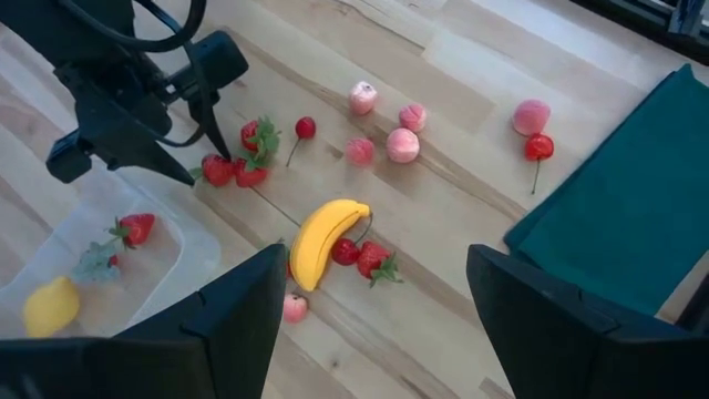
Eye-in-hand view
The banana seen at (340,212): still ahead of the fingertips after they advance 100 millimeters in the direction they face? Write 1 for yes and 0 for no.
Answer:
1
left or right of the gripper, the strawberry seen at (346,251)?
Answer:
left
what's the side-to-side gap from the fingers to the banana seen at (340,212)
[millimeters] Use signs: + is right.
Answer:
-24
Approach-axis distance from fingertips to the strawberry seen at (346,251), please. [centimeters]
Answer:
19.9
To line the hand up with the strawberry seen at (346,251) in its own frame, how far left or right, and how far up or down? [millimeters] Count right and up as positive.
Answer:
(-18, -106)
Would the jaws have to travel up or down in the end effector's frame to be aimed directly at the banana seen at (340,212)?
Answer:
down
